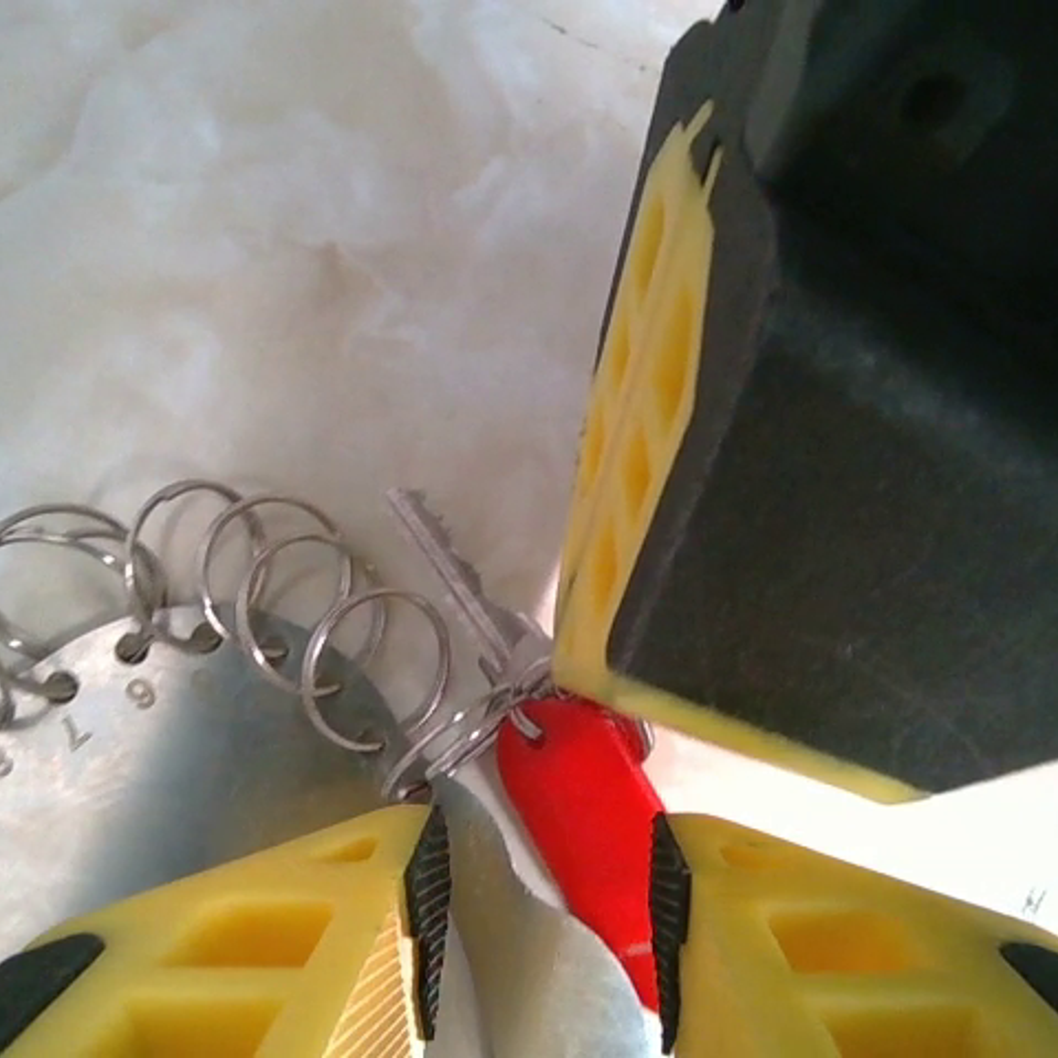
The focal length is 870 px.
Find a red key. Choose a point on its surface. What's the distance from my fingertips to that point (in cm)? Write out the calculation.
Where the fingertips would meet: pixel (552, 852), depth ≈ 9.4 cm
Red key: pixel (583, 792), depth ≈ 12.1 cm
Ahead = object depth − fingertip depth = 12.1 − 9.4 = 2.7 cm
Right of the fingertips ≈ 0.4 cm
Down from the fingertips ≈ 0.1 cm
Distance = √(ahead² + right² + down²) = √(2.7² + 0.4² + 0.1²) = 2.7 cm
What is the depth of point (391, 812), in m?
0.088
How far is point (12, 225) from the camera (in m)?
0.132
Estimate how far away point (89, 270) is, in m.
0.133
